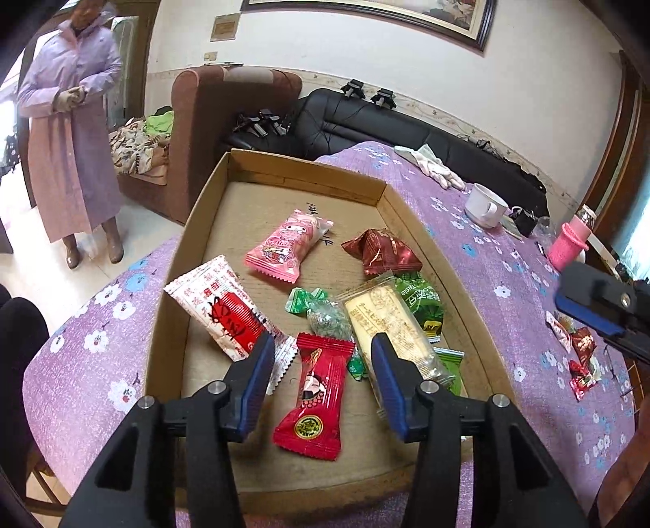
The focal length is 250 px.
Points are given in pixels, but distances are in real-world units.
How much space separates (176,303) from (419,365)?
0.14m

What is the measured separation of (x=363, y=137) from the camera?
4.419ft

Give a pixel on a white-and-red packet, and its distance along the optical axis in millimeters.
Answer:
[222,311], 116 millimeters

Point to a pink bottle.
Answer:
(569, 242)

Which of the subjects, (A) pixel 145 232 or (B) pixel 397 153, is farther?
(A) pixel 145 232

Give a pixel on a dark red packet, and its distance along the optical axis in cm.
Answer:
(380,252), 19.1 cm

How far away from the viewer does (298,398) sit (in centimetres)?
11.8

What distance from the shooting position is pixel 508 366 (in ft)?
0.59

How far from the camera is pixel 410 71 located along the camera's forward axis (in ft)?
3.89

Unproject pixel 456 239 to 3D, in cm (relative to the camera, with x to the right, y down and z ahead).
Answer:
(19.5, -5.0, 32.9)

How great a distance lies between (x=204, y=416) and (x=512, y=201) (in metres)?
1.78

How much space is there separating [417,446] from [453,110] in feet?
6.01

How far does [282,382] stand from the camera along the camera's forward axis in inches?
5.04

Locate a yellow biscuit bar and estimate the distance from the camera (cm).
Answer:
[390, 321], 14.6 cm

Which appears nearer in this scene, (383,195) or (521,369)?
(521,369)

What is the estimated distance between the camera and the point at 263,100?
3.908 ft

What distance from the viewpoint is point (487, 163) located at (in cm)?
120.1

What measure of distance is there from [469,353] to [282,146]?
1368 mm

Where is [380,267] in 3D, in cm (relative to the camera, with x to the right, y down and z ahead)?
(4.4, -0.5, 18.7)

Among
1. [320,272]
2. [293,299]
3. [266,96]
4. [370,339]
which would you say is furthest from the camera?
[266,96]

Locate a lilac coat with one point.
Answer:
(69,134)

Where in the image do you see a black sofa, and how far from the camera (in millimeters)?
(366, 122), 1309 millimeters

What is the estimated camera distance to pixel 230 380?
8.0 cm
